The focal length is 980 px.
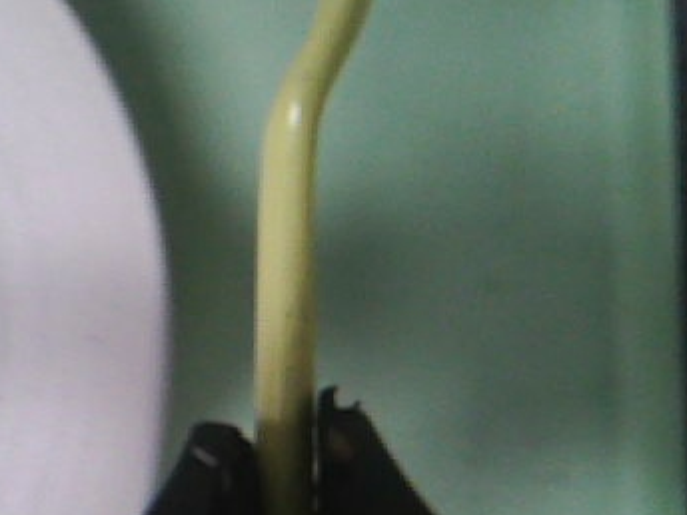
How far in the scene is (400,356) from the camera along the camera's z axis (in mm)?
196

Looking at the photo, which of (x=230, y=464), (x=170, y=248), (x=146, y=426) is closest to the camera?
(x=230, y=464)

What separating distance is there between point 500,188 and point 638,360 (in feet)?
0.138

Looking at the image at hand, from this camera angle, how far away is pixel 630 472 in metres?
0.197

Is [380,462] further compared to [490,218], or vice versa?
[490,218]

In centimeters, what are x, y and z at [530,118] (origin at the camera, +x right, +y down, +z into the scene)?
(3.7, -2.7, 19.7)

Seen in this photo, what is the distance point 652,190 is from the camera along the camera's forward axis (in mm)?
193

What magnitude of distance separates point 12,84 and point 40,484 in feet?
0.251

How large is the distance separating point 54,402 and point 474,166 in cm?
9.4

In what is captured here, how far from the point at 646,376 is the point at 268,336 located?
109mm

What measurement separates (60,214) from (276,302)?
0.286 feet

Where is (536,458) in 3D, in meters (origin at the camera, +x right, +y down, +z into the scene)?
(0.037, 0.039, 0.197)

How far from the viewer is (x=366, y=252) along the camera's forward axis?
0.644ft

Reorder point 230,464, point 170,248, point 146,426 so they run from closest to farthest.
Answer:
point 230,464, point 146,426, point 170,248

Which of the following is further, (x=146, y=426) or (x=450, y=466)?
(x=450, y=466)

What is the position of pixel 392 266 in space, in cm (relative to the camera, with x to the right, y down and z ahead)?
(1.0, 0.2, 19.6)

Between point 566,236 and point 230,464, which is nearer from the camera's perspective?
point 230,464

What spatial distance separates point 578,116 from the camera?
0.197 m

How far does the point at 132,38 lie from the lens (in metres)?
0.195

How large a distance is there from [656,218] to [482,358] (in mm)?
42

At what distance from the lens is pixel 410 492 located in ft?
0.314

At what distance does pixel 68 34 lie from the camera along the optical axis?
0.164m

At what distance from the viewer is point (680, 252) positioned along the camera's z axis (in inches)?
7.51
